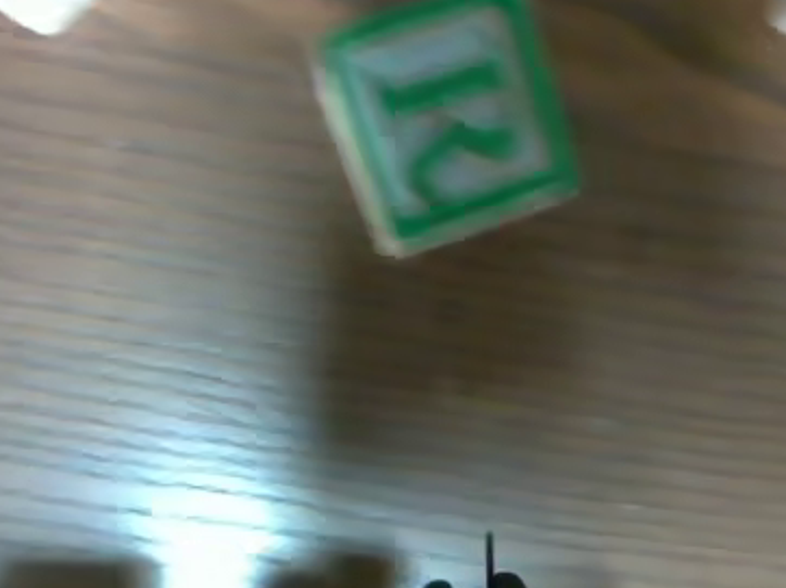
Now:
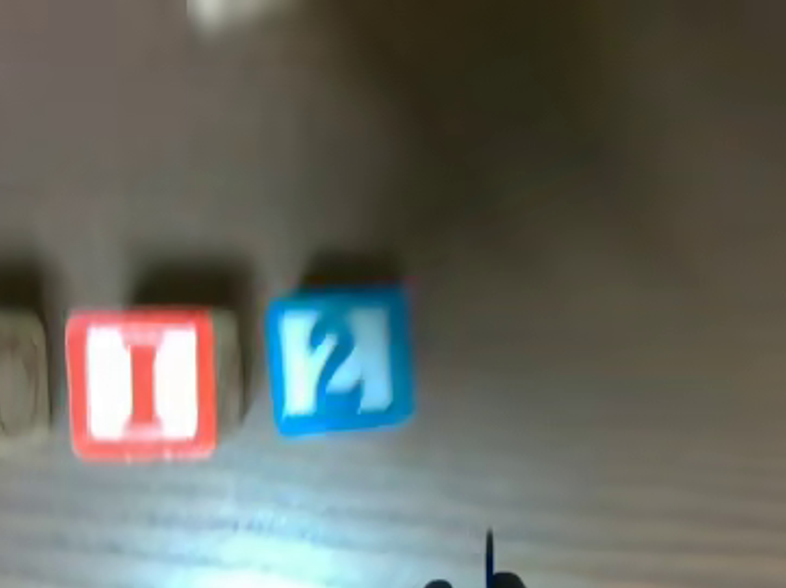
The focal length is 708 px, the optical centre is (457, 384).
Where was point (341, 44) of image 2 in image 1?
[566, 294]
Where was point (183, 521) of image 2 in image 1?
out of view
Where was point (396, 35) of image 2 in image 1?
[640, 287]
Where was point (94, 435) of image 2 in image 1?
out of view
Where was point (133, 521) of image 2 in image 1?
out of view
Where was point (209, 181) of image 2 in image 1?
[368, 465]
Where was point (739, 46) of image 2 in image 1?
out of view
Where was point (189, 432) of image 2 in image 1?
out of view
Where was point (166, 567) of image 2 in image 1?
out of view
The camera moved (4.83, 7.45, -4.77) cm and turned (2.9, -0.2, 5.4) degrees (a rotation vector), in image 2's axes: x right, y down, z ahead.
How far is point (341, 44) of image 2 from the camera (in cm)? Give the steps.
Match in image 1: (566, 294)
Lens distortion: small
With the camera's turn undone = (566, 294) rotated by (-2.9, 0.2, -5.4) degrees = (561, 320)
Disparity in y = 320 - 44 = 276 px
Pixels from centre = 320 - 384 = -64 px
Depth = (focal length × move down - pixels from centre × move ahead) / disparity = (708 × 7.45 - (-64) × (-4.77)) / 276 = (5274.6 - 305.28) / 276 = 4969.32 / 276 = 18.0 cm
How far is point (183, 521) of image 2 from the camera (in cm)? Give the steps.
Match in image 1: out of view, so can't triangulate
Depth by eye ≈ 18.4 cm
